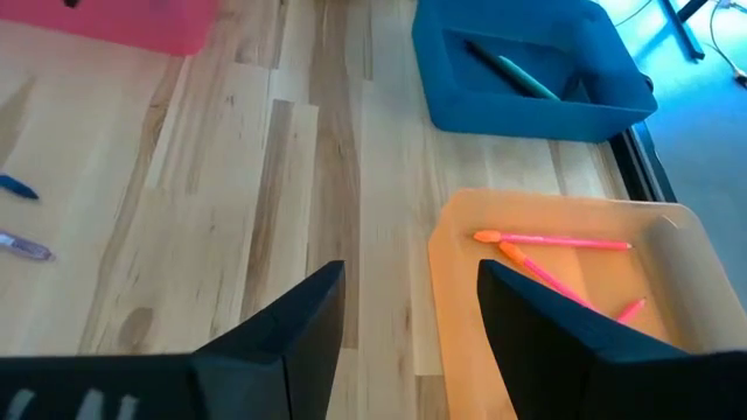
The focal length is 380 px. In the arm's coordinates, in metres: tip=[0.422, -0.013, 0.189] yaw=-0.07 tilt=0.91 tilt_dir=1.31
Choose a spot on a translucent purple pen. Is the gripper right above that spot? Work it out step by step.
Translucent purple pen: at (19, 245)
Where the gripper would land: (329, 368)
Error right in the picture: about -0.216 m
Error up in the picture: about 0.067 m
Picture right, in the arm's axes = (cos(yaw), sin(yaw)) = (cos(-0.07), sin(-0.07)) = (0.998, -0.070)
Picture up, in the arm's axes = (-sin(yaw), cos(yaw)) = (0.070, 0.998)
Move = error right * picture right + error up * picture up = -0.216 * (0.998, -0.070) + 0.067 * (0.070, 0.998) = (-0.211, 0.082) m
Goal = tip + move = (0.422, -0.013) + (-0.211, 0.082) = (0.211, 0.069) m
Length of the move = sqrt((-0.211)^2 + 0.082^2) = 0.226 m
Lined up (within 0.02 m)? 0.226 >= 0.02, so no
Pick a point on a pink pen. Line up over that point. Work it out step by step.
Pink pen: at (491, 237)
Where the gripper would land: (329, 368)
Error right in the picture: about 0.142 m
Error up in the picture: about 0.118 m
Picture right, in the arm's axes = (cos(yaw), sin(yaw)) = (cos(-0.07), sin(-0.07)) = (0.998, -0.070)
Picture up, in the arm's axes = (-sin(yaw), cos(yaw)) = (0.070, 0.998)
Move = error right * picture right + error up * picture up = 0.142 * (0.998, -0.070) + 0.118 * (0.070, 0.998) = (0.150, 0.108) m
Goal = tip + move = (0.422, -0.013) + (0.150, 0.108) = (0.572, 0.095) m
Length of the move = sqrt(0.150^2 + 0.108^2) = 0.185 m
Lined up to begin with (within 0.02 m)? 0.185 >= 0.02, so no
